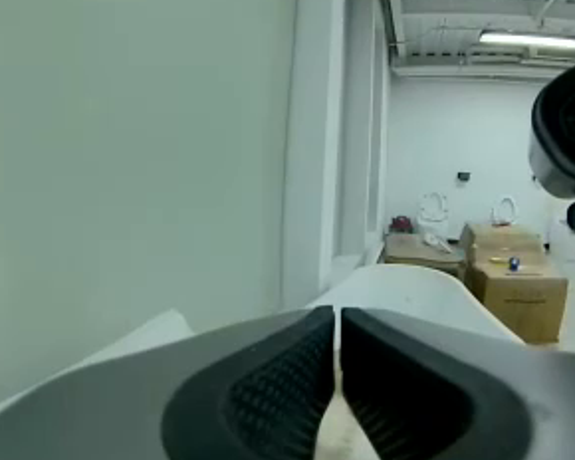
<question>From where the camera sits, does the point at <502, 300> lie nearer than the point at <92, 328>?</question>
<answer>No.</answer>
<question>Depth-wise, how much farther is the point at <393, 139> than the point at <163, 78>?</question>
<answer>Approx. 3.63 m.</answer>
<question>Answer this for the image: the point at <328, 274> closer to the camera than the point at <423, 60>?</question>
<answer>Yes.</answer>
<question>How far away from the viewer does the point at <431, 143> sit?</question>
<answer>Approx. 4.02 m.</answer>
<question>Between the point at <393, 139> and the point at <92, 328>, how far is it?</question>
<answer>Approx. 4.46 m.</answer>
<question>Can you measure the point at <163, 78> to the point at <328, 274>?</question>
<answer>Approx. 1.13 m.</answer>
